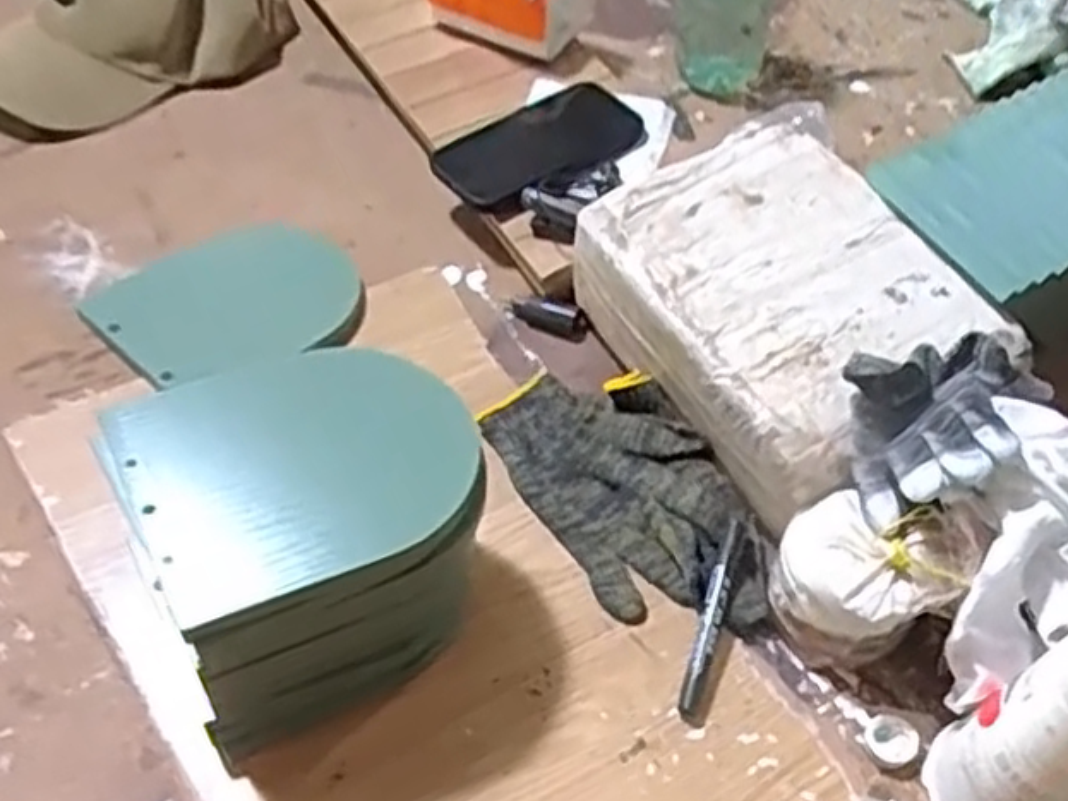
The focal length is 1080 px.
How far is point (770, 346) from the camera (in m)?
0.695
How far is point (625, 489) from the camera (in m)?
0.694
